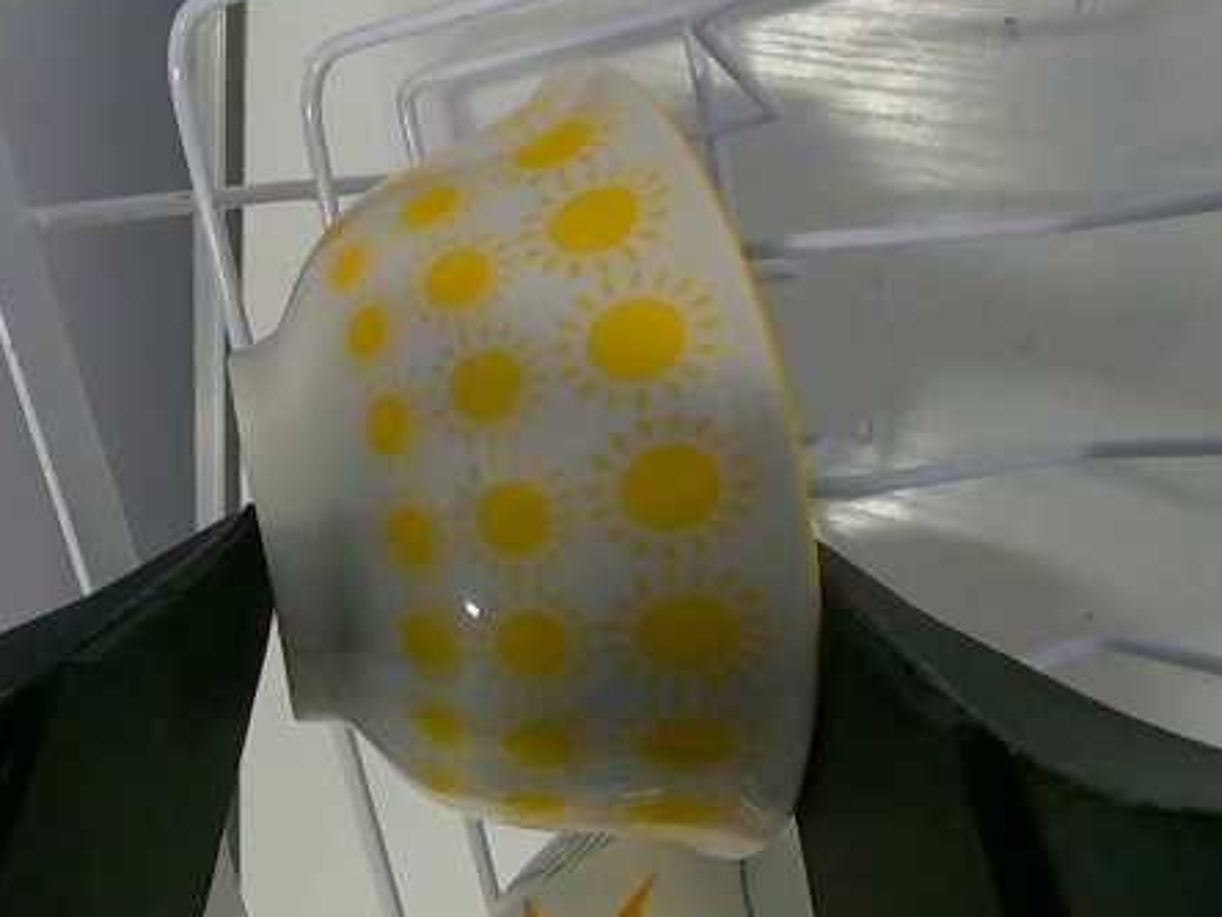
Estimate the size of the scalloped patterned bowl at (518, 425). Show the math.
Actual size ≈ 8.2 cm
Edges: (460, 143), (597, 829)
Size in pixels = √((597 - 460)² + (829 - 143)²) = 700 px
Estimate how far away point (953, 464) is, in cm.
21.9
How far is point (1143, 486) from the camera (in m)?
0.207
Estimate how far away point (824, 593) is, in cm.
11.6
